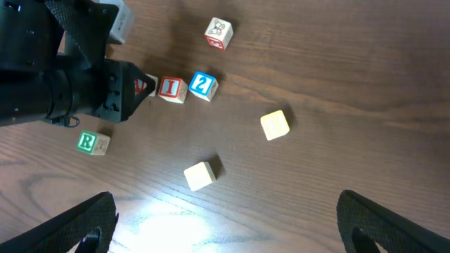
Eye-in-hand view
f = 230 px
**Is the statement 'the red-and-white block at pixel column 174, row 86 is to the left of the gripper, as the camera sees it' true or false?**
True

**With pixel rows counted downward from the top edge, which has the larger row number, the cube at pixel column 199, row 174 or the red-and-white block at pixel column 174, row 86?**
The cube

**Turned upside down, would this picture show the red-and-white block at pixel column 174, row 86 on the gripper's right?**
Yes

